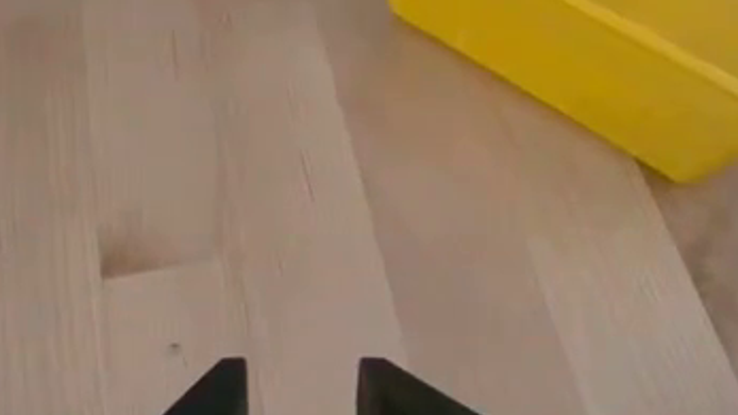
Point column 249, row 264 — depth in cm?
23.0
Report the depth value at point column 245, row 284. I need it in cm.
22.6
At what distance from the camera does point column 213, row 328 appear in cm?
21.8
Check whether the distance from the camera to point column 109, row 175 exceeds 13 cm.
yes
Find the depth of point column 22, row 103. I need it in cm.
25.8
